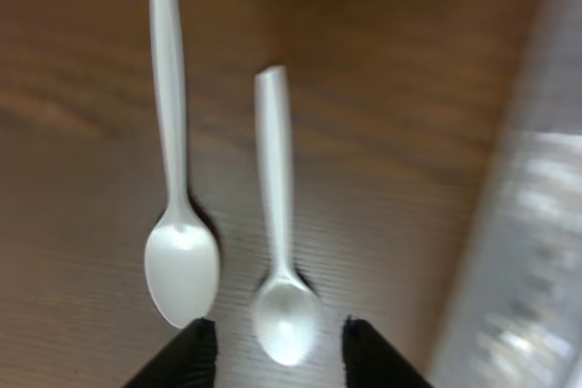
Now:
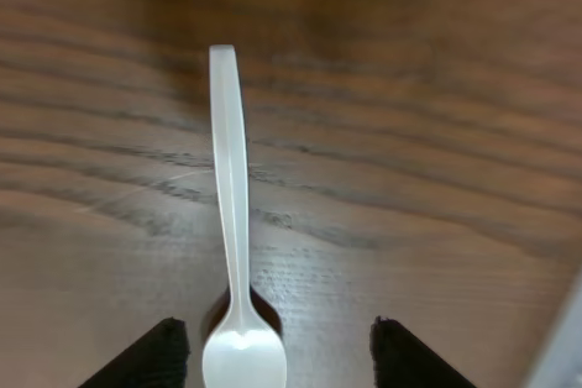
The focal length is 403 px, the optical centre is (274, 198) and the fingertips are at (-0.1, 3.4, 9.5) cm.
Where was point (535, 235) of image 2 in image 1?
[437, 162]
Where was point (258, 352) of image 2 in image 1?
[193, 249]
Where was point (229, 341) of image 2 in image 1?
[168, 236]
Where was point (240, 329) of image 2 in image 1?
[176, 223]
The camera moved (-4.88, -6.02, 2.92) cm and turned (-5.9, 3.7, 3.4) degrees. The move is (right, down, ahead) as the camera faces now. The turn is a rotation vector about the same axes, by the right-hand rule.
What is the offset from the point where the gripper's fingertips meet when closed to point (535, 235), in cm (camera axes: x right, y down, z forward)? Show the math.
Same point in image 1: (437, 162)
Lens distortion: small
Without the rotation = (437, 162) rotated by (5.9, -3.7, -3.4) degrees = (406, 112)
Disparity in x = 406 - 535 = -129 px
Pixels from centre = 406 - 274 = 132 px
Depth = (focal length · move right - pixels from centre · move ahead) / disparity = (403 · (-4.88) - 132 · 2.92) / (-129) = (-1966.64 - 385.44) / (-129) = -2352.08 / (-129) = 18.2 cm
Right of the camera = (x - centre x) · depth / focal length = (535 - 274) · 18.2 / 403 = 11.8 cm
Down from the camera = (y - centre y) · depth / focal length = (235 - 198) · 18.2 / 403 = 1.7 cm
From the fingertips = (right, down, depth) - fingertips = (11.8, 1.7, 18.2) - (-0.1, 3.4, 9.5) = (11.9, -1.7, 8.7) cm
If I closed now, would that point be between the fingertips? no
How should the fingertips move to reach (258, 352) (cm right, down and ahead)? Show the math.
Same point in image 1: (193, 249)
Lens distortion: small
Without the rotation = (193, 249) rotated by (5.9, -3.7, -3.4) degrees = (168, 213)
Disparity in y = 213 - 352 = -139 px
Pixels from centre = 213 - 198 = 15 px
Depth = (focal length · move down - pixels from centre · move ahead) / disparity = (403 · (-6.02) - 15 · 2.92) / (-139) = (-2426.06 - 43.8) / (-139) = -2469.86 / (-139) = 17.8 cm
Right of the camera = (x - centre x) · depth / focal length = (258 - 274) · 17.8 / 403 = -0.7 cm
Down from the camera = (y - centre y) · depth / focal length = (352 - 198) · 17.8 / 403 = 6.8 cm
From the fingertips = (right, down, depth) - fingertips = (-0.7, 6.8, 17.8) - (-0.1, 3.4, 9.5) = (-0.6, 3.4, 8.3) cm
If I closed now, would that point be between the fingertips? no
